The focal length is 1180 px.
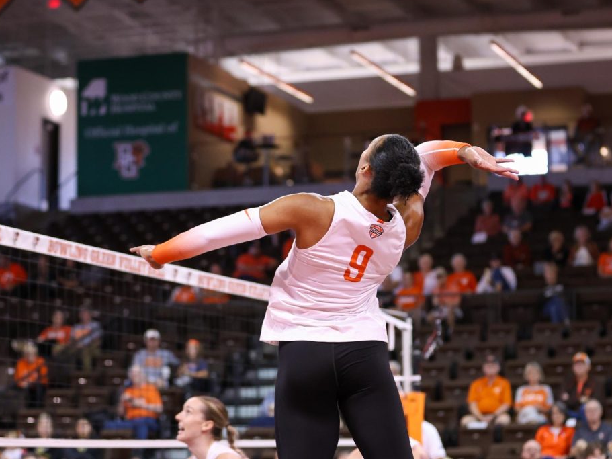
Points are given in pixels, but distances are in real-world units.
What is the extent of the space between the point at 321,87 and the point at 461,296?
50.6 feet

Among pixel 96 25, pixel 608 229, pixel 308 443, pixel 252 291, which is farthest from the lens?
pixel 96 25

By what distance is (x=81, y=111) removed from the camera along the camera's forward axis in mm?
25264

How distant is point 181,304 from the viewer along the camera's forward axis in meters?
14.6

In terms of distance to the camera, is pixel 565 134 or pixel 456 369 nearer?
pixel 456 369

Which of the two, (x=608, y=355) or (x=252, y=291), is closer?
(x=252, y=291)

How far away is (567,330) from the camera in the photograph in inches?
554

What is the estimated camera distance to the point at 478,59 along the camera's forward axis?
95.1ft

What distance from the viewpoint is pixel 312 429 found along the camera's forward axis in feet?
12.1

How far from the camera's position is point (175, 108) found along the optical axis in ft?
80.9

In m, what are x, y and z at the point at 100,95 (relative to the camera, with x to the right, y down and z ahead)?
(-4.32, -2.83, 25.13)

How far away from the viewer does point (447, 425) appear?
12254 mm

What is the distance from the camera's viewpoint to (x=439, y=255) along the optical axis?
18.1 m

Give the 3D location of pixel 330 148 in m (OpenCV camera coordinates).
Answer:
(0.46, -1.51, 21.99)

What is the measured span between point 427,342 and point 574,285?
277 centimetres

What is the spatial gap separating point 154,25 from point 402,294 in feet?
38.3

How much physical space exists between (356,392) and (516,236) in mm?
13429

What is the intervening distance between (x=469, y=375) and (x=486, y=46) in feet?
52.1

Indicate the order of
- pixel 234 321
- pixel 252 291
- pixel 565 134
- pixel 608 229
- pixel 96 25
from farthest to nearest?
pixel 96 25 > pixel 565 134 > pixel 608 229 > pixel 234 321 > pixel 252 291

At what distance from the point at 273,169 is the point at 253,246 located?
167 inches

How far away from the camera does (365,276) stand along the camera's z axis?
3869 millimetres

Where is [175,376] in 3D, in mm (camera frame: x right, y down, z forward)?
(-1486, 1670, 13543)

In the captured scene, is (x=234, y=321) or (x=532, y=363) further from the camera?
(x=234, y=321)
